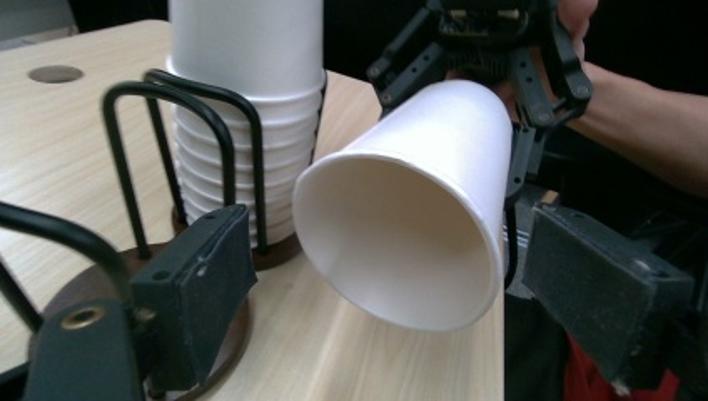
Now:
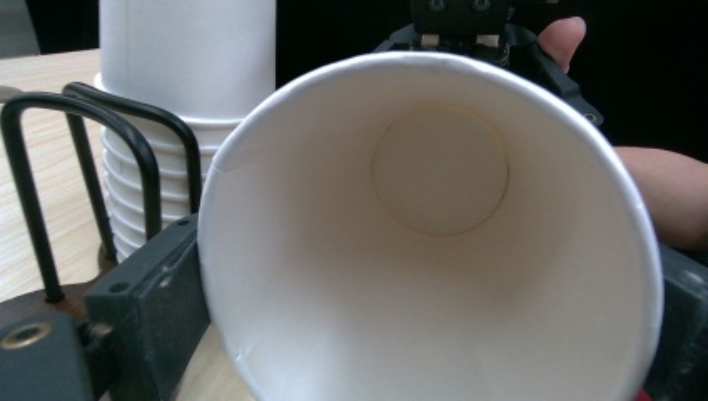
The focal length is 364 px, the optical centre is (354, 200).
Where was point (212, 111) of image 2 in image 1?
[271, 90]
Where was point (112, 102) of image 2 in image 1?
[189, 87]
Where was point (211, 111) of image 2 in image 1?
[270, 90]
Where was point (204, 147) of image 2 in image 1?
[265, 122]
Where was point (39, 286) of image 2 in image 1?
[131, 244]
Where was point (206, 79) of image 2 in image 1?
[266, 62]
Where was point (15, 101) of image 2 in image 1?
[113, 90]
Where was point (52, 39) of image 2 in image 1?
[86, 11]
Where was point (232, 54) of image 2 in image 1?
[288, 37]
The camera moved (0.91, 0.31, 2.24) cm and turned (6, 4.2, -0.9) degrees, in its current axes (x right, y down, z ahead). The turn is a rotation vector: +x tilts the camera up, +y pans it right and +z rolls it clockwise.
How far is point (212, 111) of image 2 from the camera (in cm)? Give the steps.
Match in image 1: (271, 90)
Lens distortion: small
Without the rotation = (271, 90) rotated by (-6, -4.2, 0.9) degrees = (246, 127)
Parallax in x = 246 - 212 = 34 px
Pixels from centre = 246 - 354 = -108 px
Depth = (focal length · move right - pixels from centre · move ahead) / parallax = (364 · 0.91 - (-108) · 2.24) / 34 = (331.24 - (-241.92)) / 34 = 573.16 / 34 = 16.9 cm
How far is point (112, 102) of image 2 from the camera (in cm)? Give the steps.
Match in image 1: (189, 87)
Lens distortion: small
Without the rotation = (189, 87) rotated by (-6, -4.2, 0.9) degrees = (162, 122)
Parallax in x = 162 - 112 = 50 px
Pixels from centre = 162 - 354 = -192 px
Depth = (focal length · move right - pixels from centre · move ahead) / parallax = (364 · 0.91 - (-192) · 2.24) / 50 = (331.24 - (-430.08)) / 50 = 761.32 / 50 = 15.2 cm
